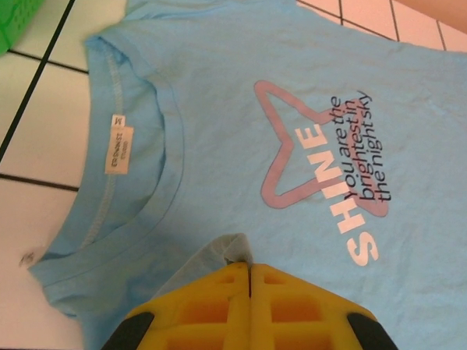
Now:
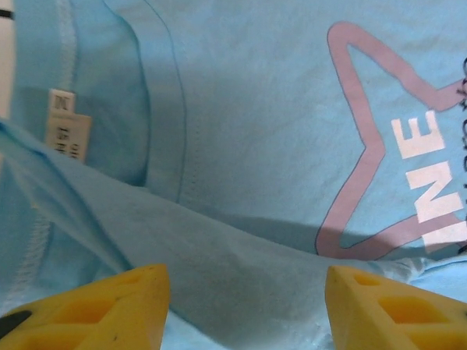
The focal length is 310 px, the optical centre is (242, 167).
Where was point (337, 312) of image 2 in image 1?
on the gripper
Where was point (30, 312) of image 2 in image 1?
on the gripper
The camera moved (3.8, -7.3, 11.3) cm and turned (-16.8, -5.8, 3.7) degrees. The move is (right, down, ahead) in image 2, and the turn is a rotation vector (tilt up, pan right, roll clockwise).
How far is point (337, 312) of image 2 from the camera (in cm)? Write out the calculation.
In image 1: it moves with the camera, so can't triangulate
Estimated depth ~ 8.4 cm
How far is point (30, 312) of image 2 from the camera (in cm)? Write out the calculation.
In image 1: it moves with the camera, so can't triangulate
Estimated depth ~ 6.4 cm
